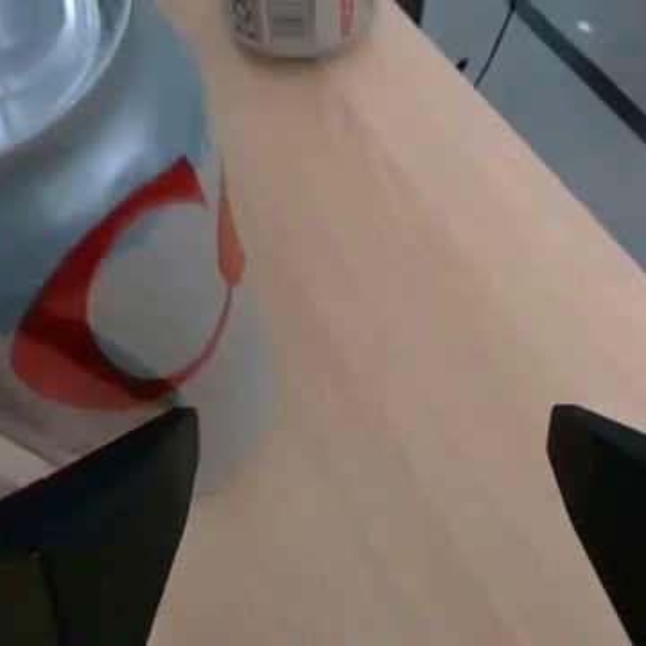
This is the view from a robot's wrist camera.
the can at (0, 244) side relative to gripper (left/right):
Left
